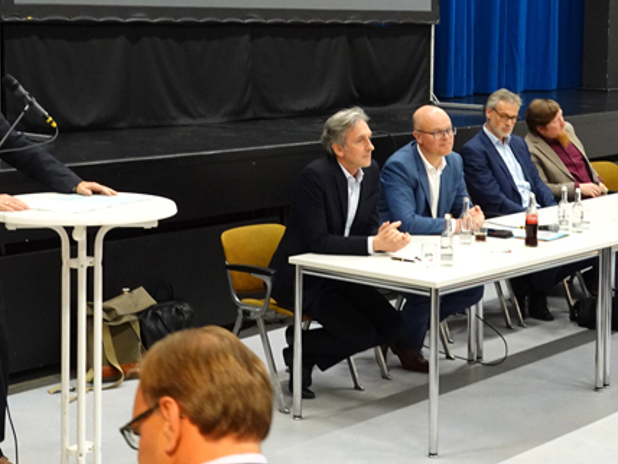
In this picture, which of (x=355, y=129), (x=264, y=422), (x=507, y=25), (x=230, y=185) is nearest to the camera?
(x=264, y=422)

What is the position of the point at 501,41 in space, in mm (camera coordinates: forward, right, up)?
(9642, 1695, 1675)

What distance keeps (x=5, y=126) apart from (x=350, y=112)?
4.51 feet

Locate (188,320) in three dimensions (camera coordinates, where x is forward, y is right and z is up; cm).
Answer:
(475, -52, -38)

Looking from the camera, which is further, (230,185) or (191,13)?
(191,13)

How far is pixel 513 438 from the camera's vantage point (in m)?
4.04

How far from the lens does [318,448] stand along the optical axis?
394 centimetres

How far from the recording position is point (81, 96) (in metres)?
6.24

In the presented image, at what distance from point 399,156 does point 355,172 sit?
39cm

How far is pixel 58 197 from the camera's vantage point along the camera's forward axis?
3367 millimetres

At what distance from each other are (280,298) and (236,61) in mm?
2976

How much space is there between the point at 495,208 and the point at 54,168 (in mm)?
2449

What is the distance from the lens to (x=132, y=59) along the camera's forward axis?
255 inches

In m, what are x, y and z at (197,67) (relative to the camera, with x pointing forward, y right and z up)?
(6.80, -0.69, 1.02)

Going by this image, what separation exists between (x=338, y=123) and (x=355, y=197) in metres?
0.31

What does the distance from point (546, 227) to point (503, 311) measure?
1037mm

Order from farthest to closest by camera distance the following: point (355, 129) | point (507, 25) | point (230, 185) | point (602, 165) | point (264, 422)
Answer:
point (507, 25)
point (602, 165)
point (230, 185)
point (355, 129)
point (264, 422)

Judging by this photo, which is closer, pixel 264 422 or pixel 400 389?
pixel 264 422

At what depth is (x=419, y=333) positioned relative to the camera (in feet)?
15.4

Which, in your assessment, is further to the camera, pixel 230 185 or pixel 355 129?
pixel 230 185

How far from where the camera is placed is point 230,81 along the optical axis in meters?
7.01

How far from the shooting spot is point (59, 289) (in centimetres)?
470

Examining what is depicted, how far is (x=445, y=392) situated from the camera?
4.58 meters
